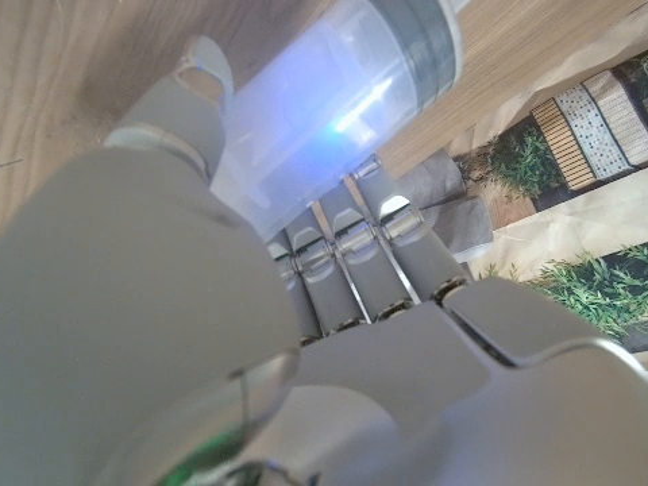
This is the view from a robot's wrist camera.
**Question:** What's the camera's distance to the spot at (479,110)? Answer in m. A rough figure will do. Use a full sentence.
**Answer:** The spot at (479,110) lies at roughly 0.41 m from the camera.

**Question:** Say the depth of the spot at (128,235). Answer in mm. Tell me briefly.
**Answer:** The spot at (128,235) is at a depth of 45 mm.

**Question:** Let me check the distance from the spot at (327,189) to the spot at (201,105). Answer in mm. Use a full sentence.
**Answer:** The vector from the spot at (327,189) to the spot at (201,105) has a length of 52 mm.

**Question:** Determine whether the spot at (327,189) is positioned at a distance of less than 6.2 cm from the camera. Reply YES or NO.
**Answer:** NO

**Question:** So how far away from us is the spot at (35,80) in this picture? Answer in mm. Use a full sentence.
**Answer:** The spot at (35,80) lies at roughly 178 mm from the camera.

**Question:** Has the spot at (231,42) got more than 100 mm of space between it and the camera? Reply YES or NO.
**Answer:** YES

